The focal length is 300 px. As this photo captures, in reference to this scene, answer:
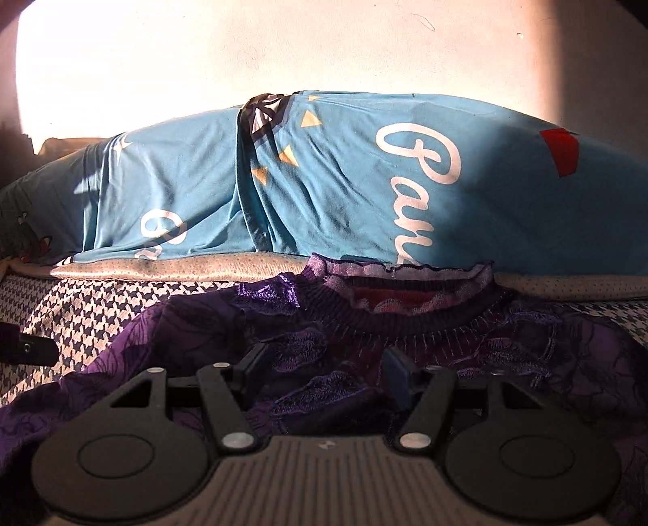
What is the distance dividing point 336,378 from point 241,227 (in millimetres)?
188

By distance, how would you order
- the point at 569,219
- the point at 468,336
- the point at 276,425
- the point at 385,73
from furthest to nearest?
1. the point at 385,73
2. the point at 569,219
3. the point at 468,336
4. the point at 276,425

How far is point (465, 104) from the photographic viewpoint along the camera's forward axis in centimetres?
25.2

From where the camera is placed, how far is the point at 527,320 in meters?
0.206

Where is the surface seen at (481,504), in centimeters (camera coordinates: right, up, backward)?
(2.7, -3.8, -3.6)

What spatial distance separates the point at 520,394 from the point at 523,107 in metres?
0.379

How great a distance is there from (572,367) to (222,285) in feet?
1.074

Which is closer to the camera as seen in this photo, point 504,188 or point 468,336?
point 468,336

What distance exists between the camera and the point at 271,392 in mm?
187

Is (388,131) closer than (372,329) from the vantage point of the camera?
No

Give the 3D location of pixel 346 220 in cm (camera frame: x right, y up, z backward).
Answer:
(2.1, 5.9, -29.2)

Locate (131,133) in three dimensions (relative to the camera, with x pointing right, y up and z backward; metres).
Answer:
(-0.258, 0.197, -0.307)

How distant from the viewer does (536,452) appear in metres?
0.044

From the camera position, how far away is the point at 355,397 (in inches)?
6.75

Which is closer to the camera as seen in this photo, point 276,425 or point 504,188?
point 276,425

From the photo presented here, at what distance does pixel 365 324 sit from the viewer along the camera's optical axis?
22.6 centimetres

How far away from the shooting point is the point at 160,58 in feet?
0.963

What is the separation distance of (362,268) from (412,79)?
0.781ft

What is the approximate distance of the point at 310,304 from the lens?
24.4 cm

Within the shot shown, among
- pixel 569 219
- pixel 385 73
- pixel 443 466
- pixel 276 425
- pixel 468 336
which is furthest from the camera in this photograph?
pixel 385 73

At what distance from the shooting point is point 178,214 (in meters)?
0.311

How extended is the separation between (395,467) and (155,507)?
0.145 feet

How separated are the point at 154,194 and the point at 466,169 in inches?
13.50
